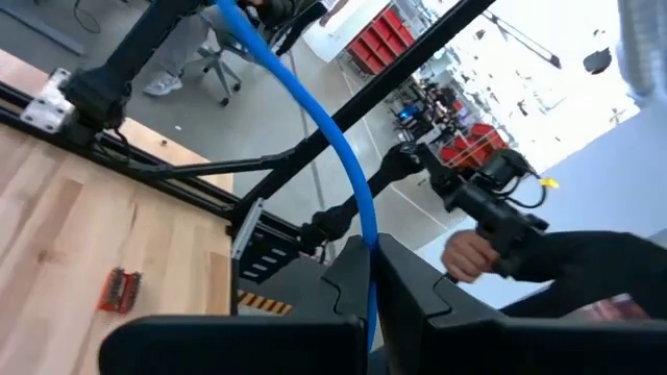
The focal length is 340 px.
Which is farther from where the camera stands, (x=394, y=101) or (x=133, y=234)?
(x=394, y=101)

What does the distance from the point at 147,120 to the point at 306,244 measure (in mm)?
1543

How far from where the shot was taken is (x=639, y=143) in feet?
9.542

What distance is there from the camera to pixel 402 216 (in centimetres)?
423.0

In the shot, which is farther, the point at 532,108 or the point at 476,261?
the point at 532,108

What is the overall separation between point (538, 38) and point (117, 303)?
204.94 inches

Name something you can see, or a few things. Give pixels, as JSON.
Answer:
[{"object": "cord", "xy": [366, 225]}]

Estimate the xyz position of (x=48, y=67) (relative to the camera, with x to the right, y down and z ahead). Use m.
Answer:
(-1.454, -0.623, 1.689)

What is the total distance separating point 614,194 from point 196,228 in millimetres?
3470

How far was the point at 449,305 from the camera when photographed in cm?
6.1

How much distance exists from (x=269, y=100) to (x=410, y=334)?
362.0 cm

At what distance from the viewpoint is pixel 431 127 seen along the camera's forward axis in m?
5.752

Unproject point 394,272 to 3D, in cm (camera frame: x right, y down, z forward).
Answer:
(1.3, 1.9, 7.7)

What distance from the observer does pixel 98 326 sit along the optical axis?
0.496 meters

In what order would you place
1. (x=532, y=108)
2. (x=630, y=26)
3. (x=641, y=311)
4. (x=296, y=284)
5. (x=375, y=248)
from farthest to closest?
1. (x=532, y=108)
2. (x=630, y=26)
3. (x=296, y=284)
4. (x=641, y=311)
5. (x=375, y=248)

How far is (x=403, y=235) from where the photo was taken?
388.2 centimetres

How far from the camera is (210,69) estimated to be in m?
2.806

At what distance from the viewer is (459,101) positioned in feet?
17.991
